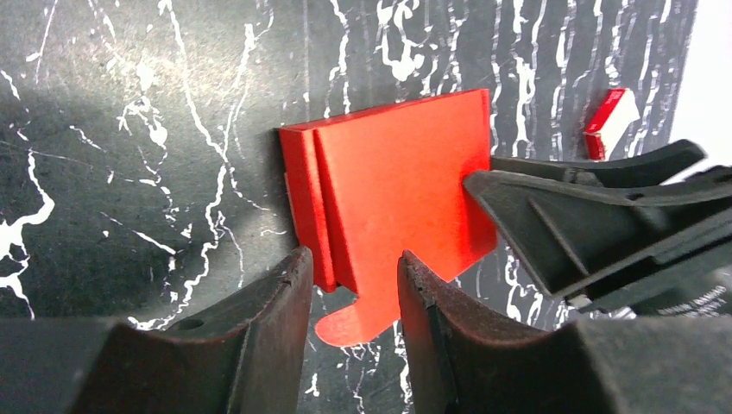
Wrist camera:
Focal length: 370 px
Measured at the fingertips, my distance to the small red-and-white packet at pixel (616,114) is 0.357m.
